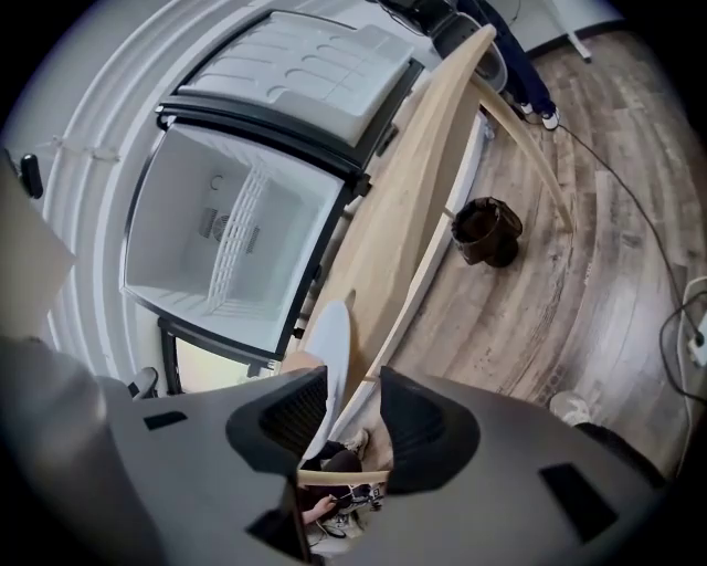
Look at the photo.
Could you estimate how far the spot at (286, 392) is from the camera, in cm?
It's about 7 centimetres away.

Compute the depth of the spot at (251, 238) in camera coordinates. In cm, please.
About 44 centimetres.

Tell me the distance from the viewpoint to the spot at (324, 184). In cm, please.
I'd say 29 centimetres.

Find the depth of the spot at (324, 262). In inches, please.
13 inches from the camera.

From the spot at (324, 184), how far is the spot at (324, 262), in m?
My estimate is 0.15 metres.

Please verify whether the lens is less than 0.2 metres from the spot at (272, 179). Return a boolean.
false

